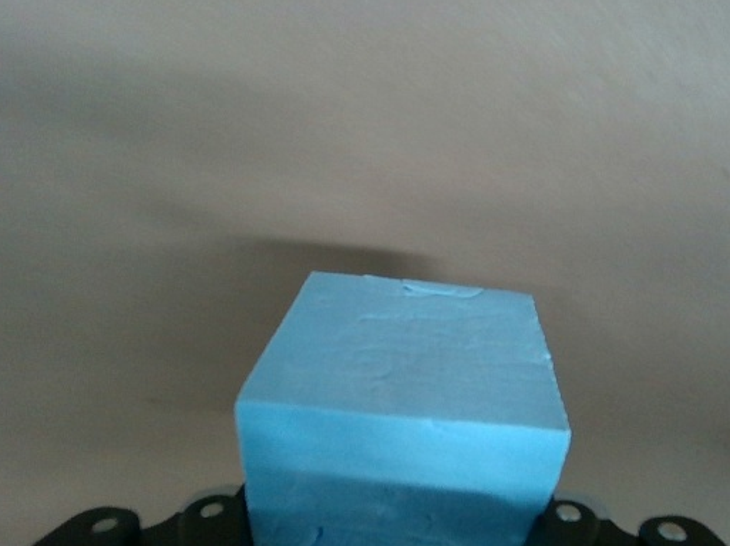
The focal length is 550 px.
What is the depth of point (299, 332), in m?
0.123
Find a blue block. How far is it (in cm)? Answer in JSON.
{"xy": [404, 434], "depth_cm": 10.2}
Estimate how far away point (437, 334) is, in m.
0.127
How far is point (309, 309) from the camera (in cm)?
13.3
